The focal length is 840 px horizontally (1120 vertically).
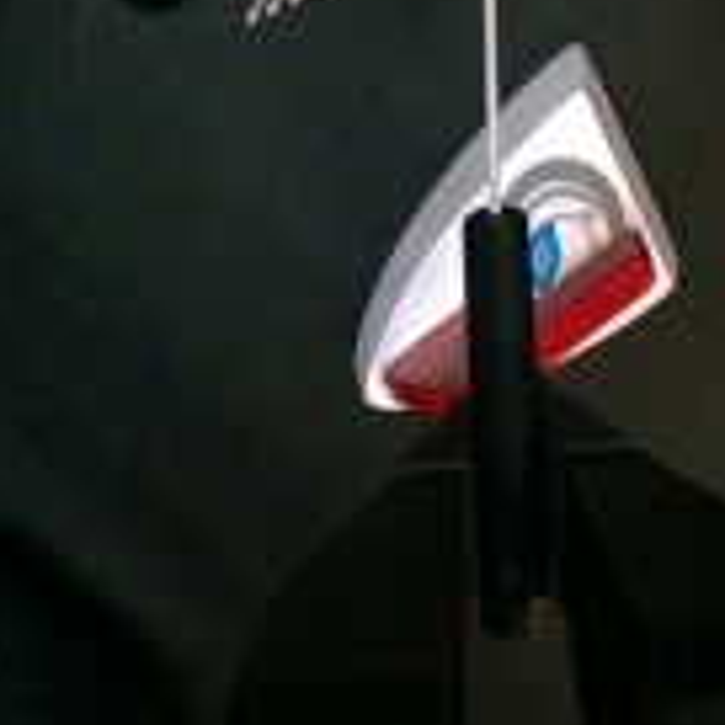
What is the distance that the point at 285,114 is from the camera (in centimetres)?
30.7

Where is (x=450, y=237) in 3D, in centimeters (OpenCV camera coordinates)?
(3.1, -3.3, 29.0)

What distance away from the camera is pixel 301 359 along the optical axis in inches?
13.45

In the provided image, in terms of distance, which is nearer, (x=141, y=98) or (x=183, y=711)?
(x=141, y=98)

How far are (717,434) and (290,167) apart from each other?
0.189 meters

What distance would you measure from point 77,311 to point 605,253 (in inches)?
8.25

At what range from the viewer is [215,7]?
29.7 cm

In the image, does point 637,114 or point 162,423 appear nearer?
point 637,114

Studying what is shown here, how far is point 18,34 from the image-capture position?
310mm

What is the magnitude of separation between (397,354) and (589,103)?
9.6 cm

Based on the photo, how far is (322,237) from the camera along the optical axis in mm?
322

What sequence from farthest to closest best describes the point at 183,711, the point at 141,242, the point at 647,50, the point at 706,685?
the point at 183,711, the point at 141,242, the point at 647,50, the point at 706,685

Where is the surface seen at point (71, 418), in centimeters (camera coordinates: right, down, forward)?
(-11.8, 1.7, 36.5)

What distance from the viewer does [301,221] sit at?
0.321 metres

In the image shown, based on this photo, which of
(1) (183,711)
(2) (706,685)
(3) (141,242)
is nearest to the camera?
(2) (706,685)

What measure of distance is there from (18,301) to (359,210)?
0.456 feet

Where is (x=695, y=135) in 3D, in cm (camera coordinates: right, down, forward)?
(12.1, -6.2, 29.0)

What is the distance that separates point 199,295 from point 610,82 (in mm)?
168

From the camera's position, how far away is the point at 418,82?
0.296 m

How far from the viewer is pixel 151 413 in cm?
36.0

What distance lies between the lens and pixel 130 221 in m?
0.330

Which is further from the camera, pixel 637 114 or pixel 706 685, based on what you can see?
pixel 637 114

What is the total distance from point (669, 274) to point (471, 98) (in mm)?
86
